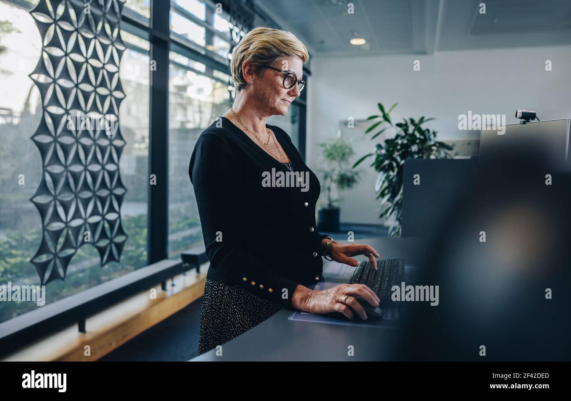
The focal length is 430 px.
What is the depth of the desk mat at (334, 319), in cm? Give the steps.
Endpoints: (294, 312), (396, 320)
Physical size ~ 22.5 cm
Size in the image = sqrt((396 - 294)**2 + (320 - 312)**2) = 102 px
Distance from the camera = focal length * physical size / size in the image = 430 * 22.5 / 102 = 94.9 cm
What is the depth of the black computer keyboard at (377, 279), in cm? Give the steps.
Endpoints: (349, 280), (403, 280)
Physical size ~ 15.0 cm
Size in the image = 403 - 349 = 54 px
Distance from the camera = focal length * physical size / size in the image = 430 * 15.0 / 54 = 119.4 cm
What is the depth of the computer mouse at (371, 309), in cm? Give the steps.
Endpoints: (357, 300), (383, 312)
Physical size ~ 6.4 cm
Size in the image = sqrt((383 - 357)**2 + (312 - 300)**2) = 29 px
Distance from the camera = focal length * physical size / size in the image = 430 * 6.4 / 29 = 94.9 cm
